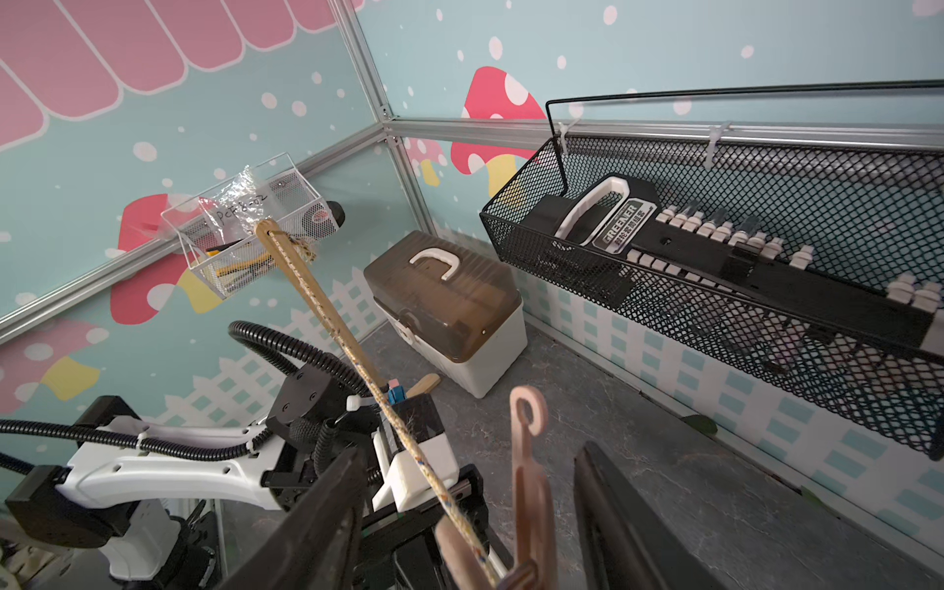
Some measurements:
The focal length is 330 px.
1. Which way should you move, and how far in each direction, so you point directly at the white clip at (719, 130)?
right: 22.9 centimeters / up: 7.2 centimeters
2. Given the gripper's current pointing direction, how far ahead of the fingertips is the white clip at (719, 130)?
27.3 centimeters
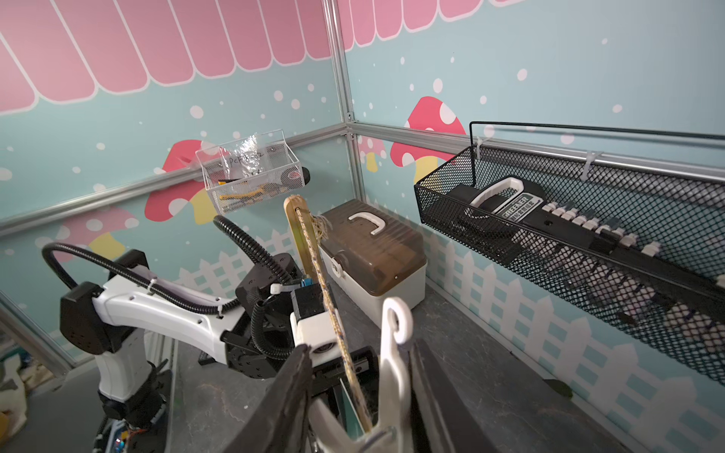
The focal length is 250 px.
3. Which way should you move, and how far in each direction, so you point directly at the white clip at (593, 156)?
right: 30.6 centimeters / up: 0.8 centimeters
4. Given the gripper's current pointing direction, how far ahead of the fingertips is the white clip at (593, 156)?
27.6 centimeters
